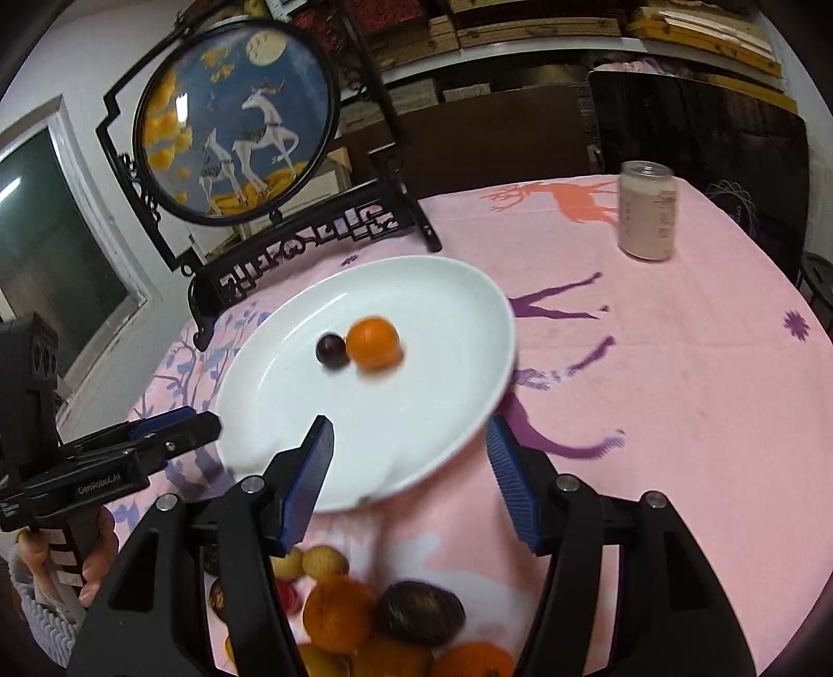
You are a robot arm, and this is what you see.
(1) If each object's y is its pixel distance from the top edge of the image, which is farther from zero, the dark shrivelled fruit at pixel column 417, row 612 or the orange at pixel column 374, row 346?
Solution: The dark shrivelled fruit.
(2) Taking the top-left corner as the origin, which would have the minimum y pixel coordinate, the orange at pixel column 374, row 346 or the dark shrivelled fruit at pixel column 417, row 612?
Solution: The orange.
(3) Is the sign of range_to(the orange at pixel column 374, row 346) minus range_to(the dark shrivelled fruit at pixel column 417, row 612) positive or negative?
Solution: Positive.
